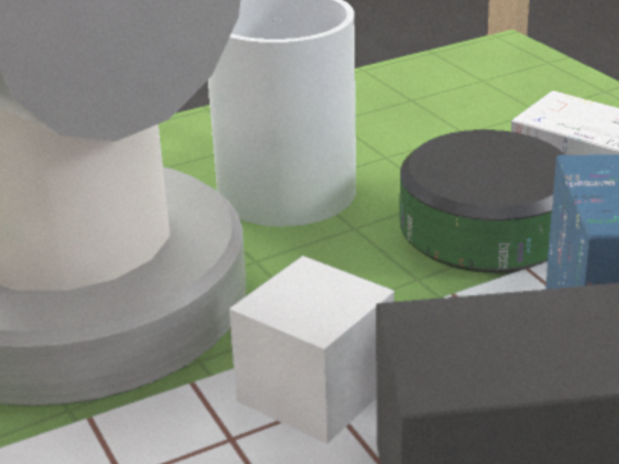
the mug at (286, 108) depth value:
53 centimeters
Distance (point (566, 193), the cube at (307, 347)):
12 centimeters
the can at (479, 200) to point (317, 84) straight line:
9 centimeters
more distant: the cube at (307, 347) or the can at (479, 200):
The can
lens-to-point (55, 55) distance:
38 centimeters
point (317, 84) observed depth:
52 centimeters
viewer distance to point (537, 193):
51 centimeters
